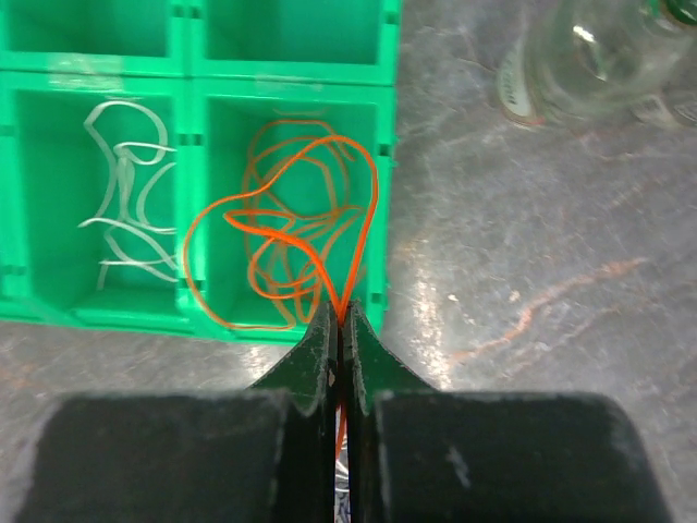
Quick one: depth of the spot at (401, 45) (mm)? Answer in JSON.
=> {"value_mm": 308}
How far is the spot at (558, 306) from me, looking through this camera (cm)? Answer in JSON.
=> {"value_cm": 33.3}
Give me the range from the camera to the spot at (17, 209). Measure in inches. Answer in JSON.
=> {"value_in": 10.6}
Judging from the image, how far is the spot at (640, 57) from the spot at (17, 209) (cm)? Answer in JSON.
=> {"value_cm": 35.1}
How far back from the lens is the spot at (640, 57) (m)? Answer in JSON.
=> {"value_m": 0.176}
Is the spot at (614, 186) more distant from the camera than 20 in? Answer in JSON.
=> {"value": false}
